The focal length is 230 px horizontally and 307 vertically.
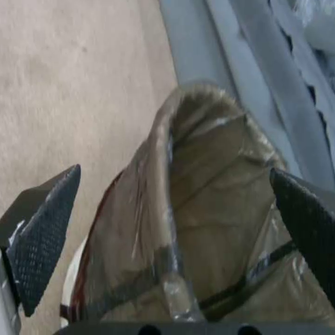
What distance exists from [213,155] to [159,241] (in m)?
0.175

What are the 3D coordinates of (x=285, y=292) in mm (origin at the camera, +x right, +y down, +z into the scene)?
(137, 110, 274)

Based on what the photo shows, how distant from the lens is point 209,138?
0.857 feet

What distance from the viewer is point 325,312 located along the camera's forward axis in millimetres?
249

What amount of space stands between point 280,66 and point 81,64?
40.7 centimetres

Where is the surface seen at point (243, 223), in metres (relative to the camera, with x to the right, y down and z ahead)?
(0.097, 0.054, 0.300)

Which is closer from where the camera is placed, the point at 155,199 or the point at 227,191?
the point at 155,199

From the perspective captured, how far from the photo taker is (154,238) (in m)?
0.121

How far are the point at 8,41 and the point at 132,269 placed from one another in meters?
0.407

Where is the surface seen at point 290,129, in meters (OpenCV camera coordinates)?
(0.223, -0.051, 0.430)

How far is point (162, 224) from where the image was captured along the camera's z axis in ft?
0.396

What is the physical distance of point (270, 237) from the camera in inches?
11.27

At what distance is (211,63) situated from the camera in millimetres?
614

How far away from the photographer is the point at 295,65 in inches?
17.58

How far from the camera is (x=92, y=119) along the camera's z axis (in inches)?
17.35

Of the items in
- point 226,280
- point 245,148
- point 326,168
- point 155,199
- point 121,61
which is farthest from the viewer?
point 121,61

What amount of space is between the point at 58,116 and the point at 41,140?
53mm

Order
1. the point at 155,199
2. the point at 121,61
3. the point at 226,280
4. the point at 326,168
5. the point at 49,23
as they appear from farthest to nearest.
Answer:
the point at 121,61 → the point at 49,23 → the point at 326,168 → the point at 226,280 → the point at 155,199

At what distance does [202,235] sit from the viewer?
1.064 feet

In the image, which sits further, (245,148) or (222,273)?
(222,273)

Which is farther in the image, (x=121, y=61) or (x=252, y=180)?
(x=121, y=61)

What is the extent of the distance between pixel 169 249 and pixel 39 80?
38.8cm

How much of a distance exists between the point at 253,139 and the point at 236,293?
0.512 ft
